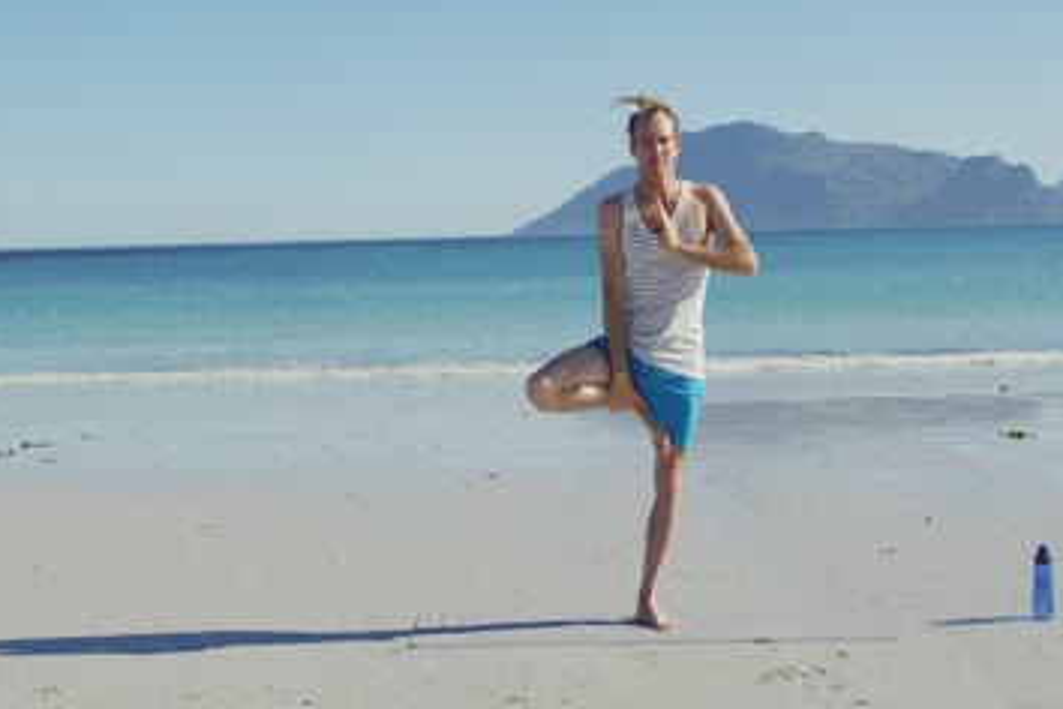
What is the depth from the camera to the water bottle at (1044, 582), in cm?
631.8
